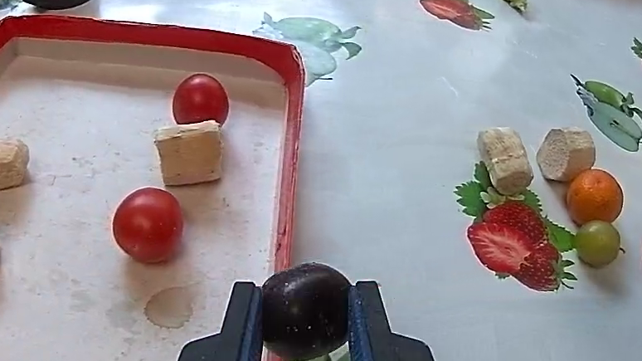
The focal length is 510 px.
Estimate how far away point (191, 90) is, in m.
0.264
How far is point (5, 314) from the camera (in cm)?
19.1
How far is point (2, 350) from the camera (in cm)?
18.0
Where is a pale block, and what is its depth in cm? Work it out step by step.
Pixel: (187, 150)
Edges: (160, 159), (222, 148)
Size in the image = √((222 − 160)² + (159 − 148)²) = 63 px
Real size ≈ 3.1 cm
Depth = focal length × real size ÷ size in the image = 510 × 3.1 ÷ 63 = 25.1 cm
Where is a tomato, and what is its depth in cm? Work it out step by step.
Pixel: (146, 221)
Edges: (148, 187), (148, 262)
Size in the image = 262 − 187 = 75 px
Real size ≈ 3.3 cm
Depth = focal length × real size ÷ size in the image = 510 × 3.3 ÷ 75 = 22.4 cm
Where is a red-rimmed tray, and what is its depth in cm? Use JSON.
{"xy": [49, 334], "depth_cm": 19.0}
